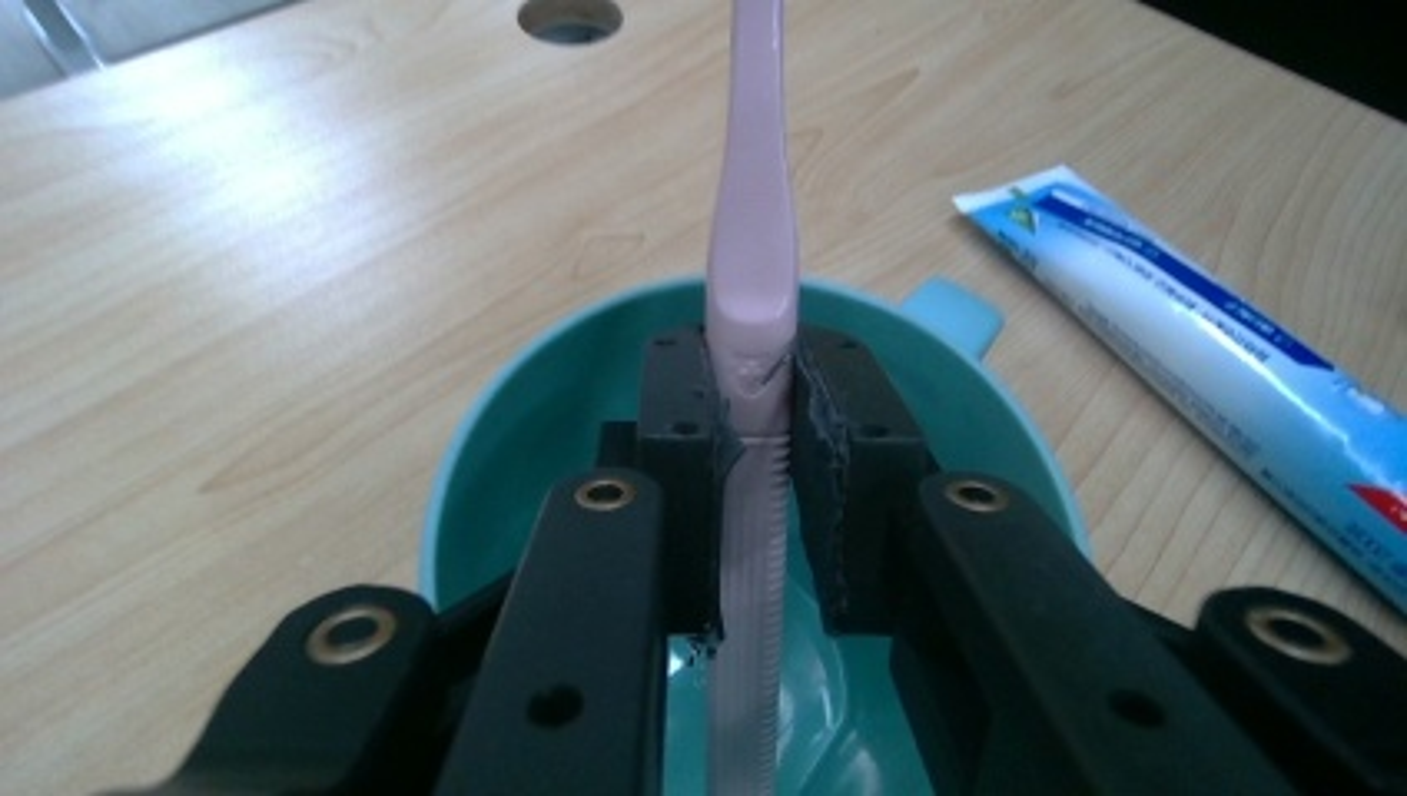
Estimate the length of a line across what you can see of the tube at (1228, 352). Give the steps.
Actual span ≈ 3.6 cm
Edges: (1178, 407), (1263, 314)
Span in pixels = √((1263 - 1178)² + (407 - 314)²) = 126 px
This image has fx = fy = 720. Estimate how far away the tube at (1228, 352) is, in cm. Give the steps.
Distance from the camera = focal length × actual span / span in pixels = 720 × 3.6 / 126 = 20.6 cm
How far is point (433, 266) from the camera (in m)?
0.24
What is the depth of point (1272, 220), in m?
0.29
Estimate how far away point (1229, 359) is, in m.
0.21
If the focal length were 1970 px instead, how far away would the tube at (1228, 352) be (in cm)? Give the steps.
Distance from the camera = focal length × actual span / span in pixels = 1970 × 3.6 / 126 = 56.3 cm
